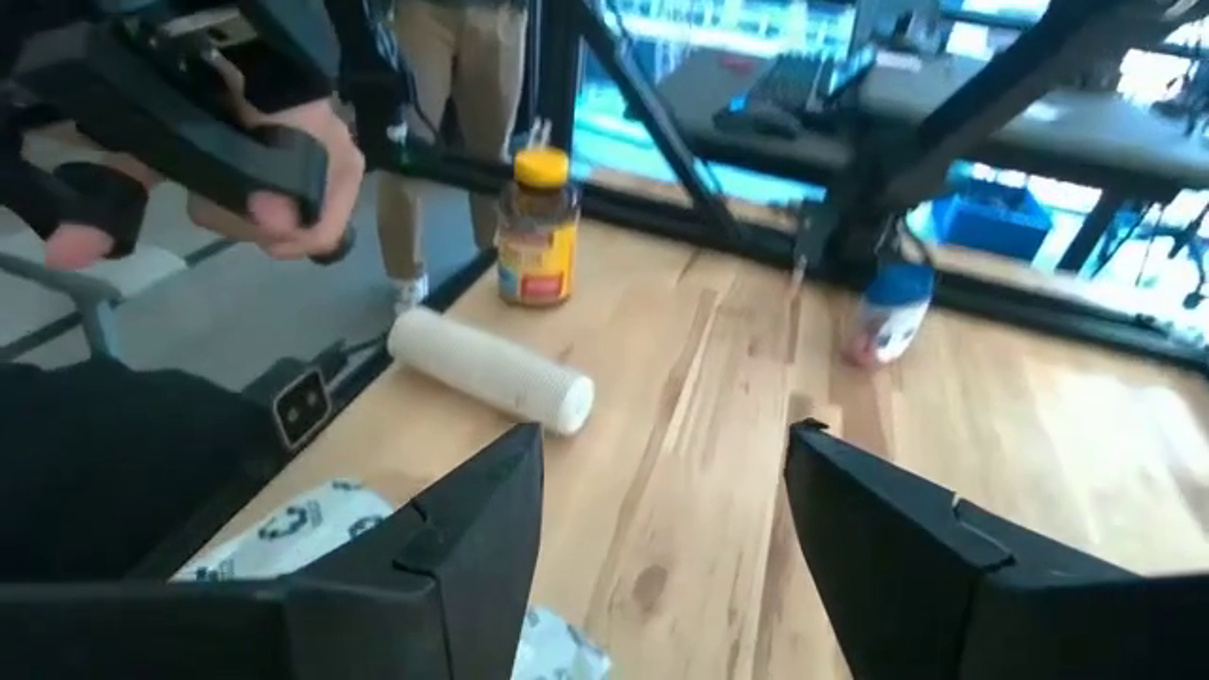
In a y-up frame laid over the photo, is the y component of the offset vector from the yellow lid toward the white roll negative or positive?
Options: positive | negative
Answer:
negative
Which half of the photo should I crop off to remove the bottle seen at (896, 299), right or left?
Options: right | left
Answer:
right
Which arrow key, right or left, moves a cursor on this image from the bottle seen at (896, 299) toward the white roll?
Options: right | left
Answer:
left
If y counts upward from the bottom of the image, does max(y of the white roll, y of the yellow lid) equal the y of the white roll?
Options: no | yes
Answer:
no
